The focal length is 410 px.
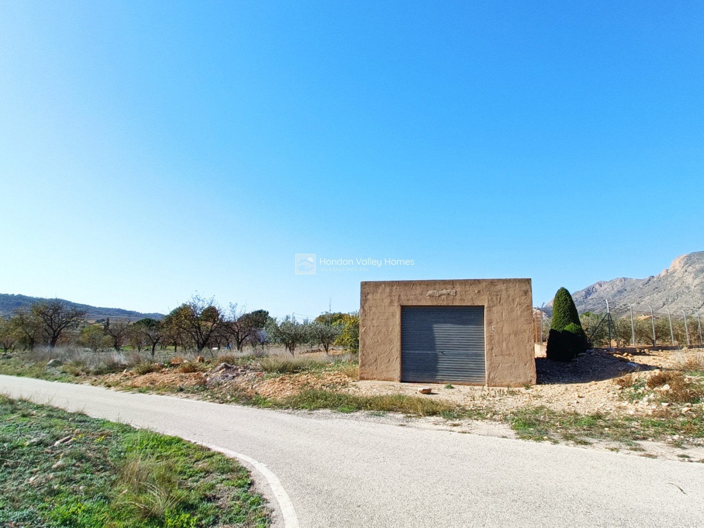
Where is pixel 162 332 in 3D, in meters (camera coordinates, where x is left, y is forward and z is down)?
(15.62, 33.91, 5.69)

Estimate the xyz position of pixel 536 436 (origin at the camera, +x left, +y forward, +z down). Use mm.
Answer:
(-3377, 7477, 3173)

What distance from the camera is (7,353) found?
113ft

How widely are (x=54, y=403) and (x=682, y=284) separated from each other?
269 feet

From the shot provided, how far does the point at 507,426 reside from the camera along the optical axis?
8443 millimetres

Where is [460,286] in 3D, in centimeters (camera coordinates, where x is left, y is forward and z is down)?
(-390, 1464, 84)

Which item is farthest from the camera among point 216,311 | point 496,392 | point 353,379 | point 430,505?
point 216,311

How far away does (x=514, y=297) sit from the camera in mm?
14087

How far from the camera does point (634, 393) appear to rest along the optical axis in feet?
36.0

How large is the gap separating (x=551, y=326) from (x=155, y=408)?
16.0m

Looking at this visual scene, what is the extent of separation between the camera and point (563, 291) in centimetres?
1837

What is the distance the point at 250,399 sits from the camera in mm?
12100

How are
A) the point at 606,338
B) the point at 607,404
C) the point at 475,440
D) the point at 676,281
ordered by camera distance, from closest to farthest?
the point at 475,440
the point at 607,404
the point at 606,338
the point at 676,281

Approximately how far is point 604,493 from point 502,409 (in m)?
5.62

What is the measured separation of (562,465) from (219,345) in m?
33.8

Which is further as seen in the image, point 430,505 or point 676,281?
point 676,281

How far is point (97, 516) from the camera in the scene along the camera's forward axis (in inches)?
164

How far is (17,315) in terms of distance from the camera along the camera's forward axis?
33862 millimetres

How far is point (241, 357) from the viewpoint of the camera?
2321 centimetres

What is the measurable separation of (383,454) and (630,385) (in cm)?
925

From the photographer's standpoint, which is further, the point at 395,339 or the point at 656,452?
the point at 395,339

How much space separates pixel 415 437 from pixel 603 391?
762cm

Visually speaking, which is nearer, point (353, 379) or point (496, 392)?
point (496, 392)
